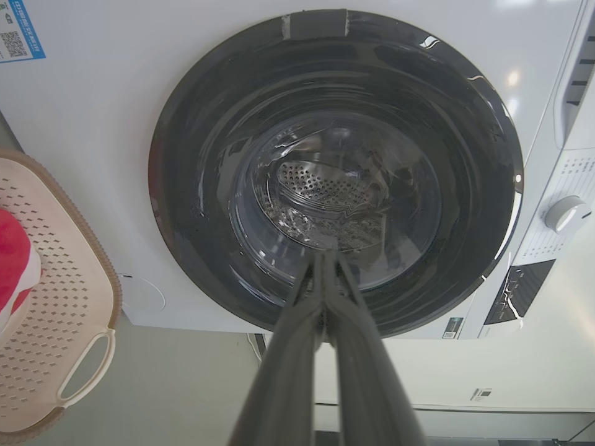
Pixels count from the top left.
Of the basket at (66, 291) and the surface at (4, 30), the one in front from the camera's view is the surface at (4, 30).
